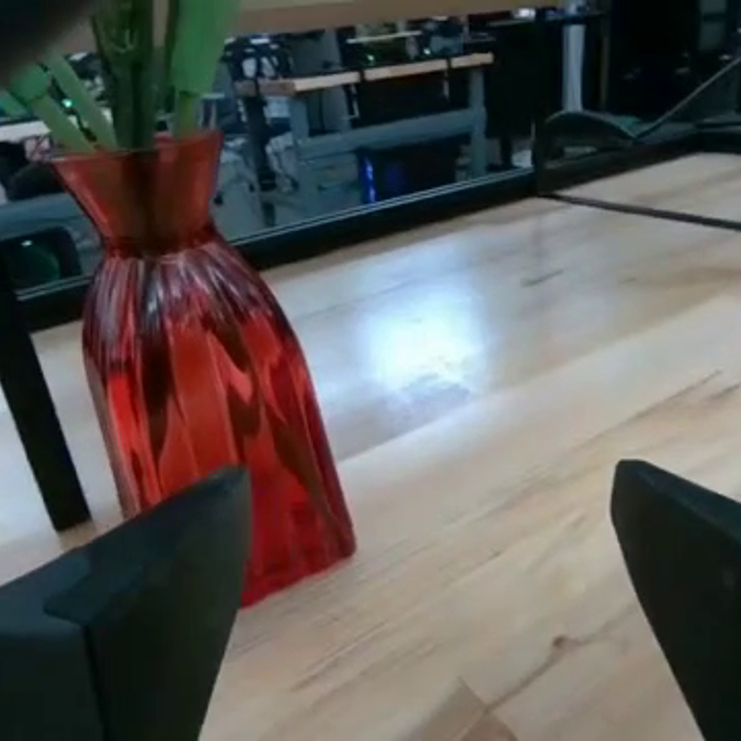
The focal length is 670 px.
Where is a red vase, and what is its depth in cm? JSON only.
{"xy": [200, 383], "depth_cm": 14.5}
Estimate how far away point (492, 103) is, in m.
3.717
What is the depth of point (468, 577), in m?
0.169
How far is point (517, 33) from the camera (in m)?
3.703
